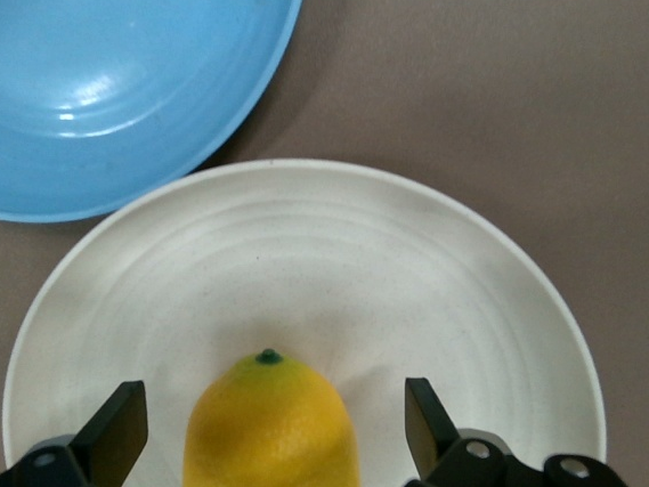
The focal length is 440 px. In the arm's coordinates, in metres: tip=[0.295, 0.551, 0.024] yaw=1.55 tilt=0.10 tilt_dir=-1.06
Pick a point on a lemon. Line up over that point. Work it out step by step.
Lemon: pixel (272, 428)
Where the gripper would land: (276, 387)
Gap right in the picture: about 0.004 m
Gap up in the picture: about 0.005 m, after correcting for the viewing angle (in raw pixels, the point is below the landing spot)
Picture right, in the arm's axes = (cos(yaw), sin(yaw)) = (cos(1.55), sin(1.55)) = (0.021, 1.000)
Picture up, in the arm's axes = (-sin(yaw), cos(yaw)) = (-1.000, 0.021)
Move = gap right * picture right + gap up * picture up = 0.004 * (0.021, 1.000) + 0.005 * (-1.000, 0.021) = (-0.005, 0.004) m
Target = tip + move = (0.295, 0.551) + (-0.005, 0.004) = (0.290, 0.555) m
Length of the move = sqrt((-0.005)^2 + 0.004^2) = 0.006 m
Lined up before the move (within 0.02 m)? 0.006 < 0.02, so yes
